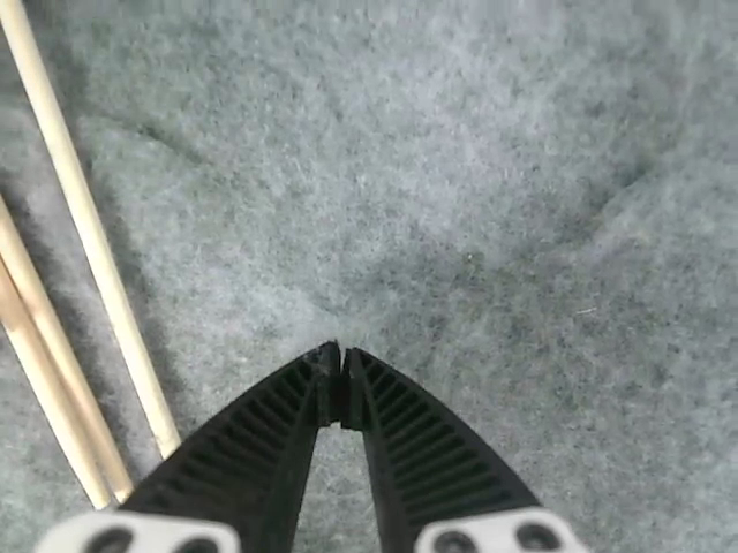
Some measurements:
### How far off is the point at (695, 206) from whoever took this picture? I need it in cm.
14.6 centimeters

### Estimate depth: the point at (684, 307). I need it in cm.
15.0 centimeters

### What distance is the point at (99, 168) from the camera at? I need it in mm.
135 millimeters

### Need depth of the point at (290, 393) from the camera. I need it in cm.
11.1 centimeters

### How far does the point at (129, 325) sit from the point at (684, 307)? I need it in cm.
15.4 centimeters

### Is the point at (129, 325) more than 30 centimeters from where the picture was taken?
no

